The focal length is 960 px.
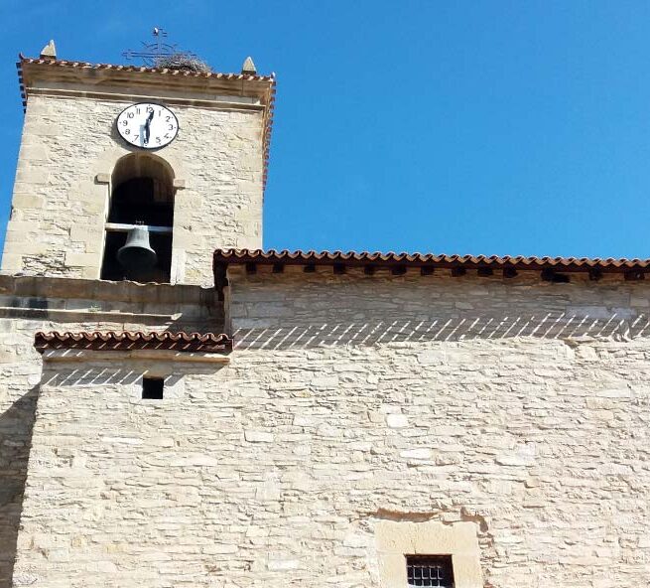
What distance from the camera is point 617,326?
9.95 meters

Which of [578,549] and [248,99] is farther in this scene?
[248,99]

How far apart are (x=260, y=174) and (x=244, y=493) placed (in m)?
5.93

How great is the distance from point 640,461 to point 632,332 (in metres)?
1.45

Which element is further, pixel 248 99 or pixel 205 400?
pixel 248 99

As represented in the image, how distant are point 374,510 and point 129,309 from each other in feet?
13.6

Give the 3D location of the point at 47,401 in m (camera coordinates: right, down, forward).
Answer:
(-2.59, 1.00, 8.92)

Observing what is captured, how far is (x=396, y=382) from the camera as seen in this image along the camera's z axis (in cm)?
941

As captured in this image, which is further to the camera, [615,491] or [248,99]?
[248,99]

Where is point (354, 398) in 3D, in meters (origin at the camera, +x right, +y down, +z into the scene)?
(0.29, 1.01, 9.26)

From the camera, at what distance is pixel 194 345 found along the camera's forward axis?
30.5 ft

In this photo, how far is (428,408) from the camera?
927 centimetres

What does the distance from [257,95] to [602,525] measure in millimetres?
8255

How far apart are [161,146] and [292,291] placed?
14.8ft

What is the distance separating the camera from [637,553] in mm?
8617

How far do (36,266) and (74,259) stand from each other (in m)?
0.47

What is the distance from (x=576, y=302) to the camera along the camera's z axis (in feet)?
33.1

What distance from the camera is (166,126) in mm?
13719

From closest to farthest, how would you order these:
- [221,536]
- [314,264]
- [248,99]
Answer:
[221,536] < [314,264] < [248,99]

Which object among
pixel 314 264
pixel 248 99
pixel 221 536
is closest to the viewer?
pixel 221 536

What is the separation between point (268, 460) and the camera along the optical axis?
8.80m

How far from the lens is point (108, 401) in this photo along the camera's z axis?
8.97 meters

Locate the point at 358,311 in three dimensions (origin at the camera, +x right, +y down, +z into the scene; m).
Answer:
(0.35, 0.18, 9.83)
